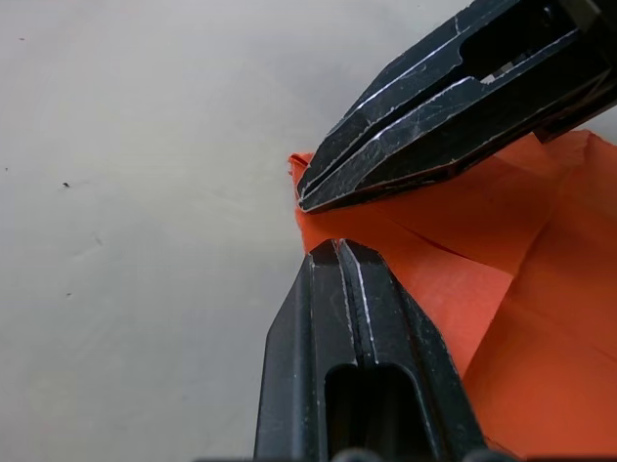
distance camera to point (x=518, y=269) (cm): 10.2
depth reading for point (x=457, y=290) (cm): 9.7
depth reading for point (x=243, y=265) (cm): 10.1
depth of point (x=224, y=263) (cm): 10.0
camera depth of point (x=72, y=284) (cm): 9.2
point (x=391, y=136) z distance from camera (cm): 8.9
